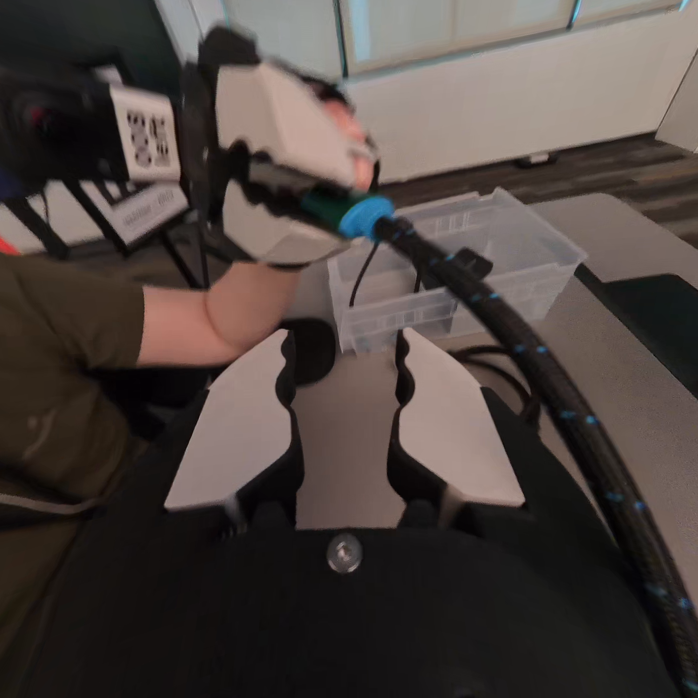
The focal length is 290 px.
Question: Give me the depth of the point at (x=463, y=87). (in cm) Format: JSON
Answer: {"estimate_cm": 217.4}

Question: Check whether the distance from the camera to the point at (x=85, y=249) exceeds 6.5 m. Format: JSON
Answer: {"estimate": false}

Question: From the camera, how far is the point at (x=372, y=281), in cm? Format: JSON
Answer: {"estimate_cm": 52.4}

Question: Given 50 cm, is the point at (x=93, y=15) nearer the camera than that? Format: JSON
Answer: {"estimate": false}

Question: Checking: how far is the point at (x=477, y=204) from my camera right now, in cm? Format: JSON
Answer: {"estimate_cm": 47.4}

